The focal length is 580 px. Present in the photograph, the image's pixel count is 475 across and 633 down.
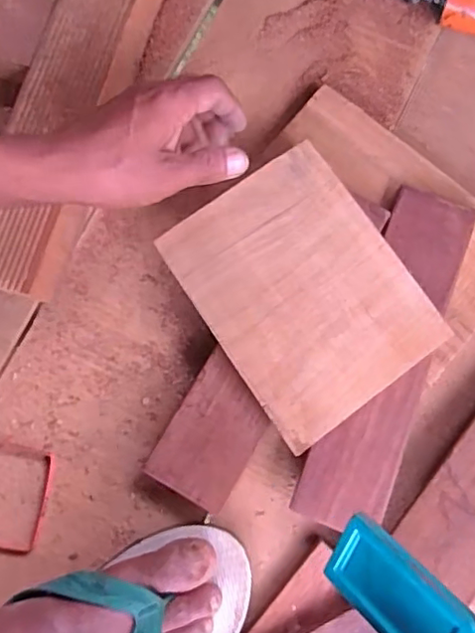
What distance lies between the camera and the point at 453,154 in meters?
0.47

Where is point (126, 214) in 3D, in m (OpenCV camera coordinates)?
(-0.092, -0.088, 0.497)

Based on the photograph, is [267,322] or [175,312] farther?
[175,312]

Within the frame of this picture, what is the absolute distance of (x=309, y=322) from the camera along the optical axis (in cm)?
43.0

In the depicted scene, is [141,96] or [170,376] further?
[170,376]

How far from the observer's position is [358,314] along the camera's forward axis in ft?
1.40

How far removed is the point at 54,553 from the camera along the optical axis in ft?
1.52

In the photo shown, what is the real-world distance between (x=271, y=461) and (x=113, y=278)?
0.20m

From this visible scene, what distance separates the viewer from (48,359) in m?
0.49

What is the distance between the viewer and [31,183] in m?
0.36

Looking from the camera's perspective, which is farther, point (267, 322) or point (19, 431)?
point (19, 431)

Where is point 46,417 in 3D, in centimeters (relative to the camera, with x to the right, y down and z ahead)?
(-14.7, 7.7, 48.0)

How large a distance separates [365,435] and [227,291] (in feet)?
0.48

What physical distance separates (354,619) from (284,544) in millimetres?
69

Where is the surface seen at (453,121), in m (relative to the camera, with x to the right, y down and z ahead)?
(0.186, -0.167, 0.472)

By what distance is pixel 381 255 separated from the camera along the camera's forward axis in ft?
1.41

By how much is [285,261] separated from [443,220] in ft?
0.42

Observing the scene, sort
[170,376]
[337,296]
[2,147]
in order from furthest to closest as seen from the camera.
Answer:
[170,376], [337,296], [2,147]

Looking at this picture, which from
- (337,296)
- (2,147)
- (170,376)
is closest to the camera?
(2,147)

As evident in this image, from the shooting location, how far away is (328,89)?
1.565 feet

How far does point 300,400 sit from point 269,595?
0.14 metres

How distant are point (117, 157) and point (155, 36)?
0.706 ft

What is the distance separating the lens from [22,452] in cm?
47.9
